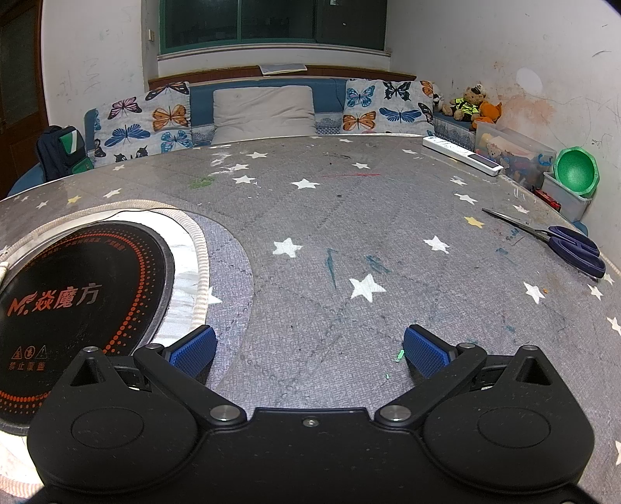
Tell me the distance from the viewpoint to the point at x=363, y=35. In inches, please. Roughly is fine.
Looks like 83 inches.
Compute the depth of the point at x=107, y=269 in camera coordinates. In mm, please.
It's roughly 191 millimeters from the lens.
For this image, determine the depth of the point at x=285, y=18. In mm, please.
Approximately 1863 millimeters.
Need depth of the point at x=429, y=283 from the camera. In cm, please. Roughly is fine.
I'd say 18 centimeters.
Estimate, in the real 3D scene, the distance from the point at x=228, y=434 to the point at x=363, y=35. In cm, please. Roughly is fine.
301 centimeters or so.
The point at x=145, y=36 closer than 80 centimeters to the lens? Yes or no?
No
